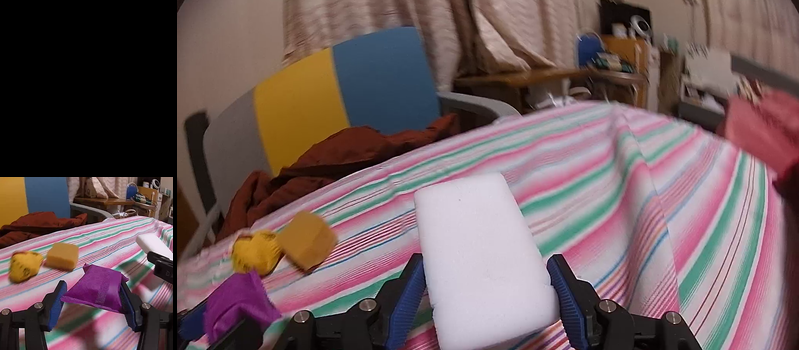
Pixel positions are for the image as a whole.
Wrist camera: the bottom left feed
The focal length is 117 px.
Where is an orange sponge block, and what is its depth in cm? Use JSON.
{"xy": [63, 256], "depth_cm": 22.3}
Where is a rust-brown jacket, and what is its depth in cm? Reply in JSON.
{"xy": [22, 231], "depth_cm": 42.1}
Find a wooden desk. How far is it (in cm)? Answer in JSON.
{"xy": [104, 201], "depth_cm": 94.7}
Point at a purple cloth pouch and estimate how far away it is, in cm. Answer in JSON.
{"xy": [96, 288], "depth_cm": 9.7}
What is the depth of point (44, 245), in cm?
31.8
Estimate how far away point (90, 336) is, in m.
0.12
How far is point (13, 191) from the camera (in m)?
0.62
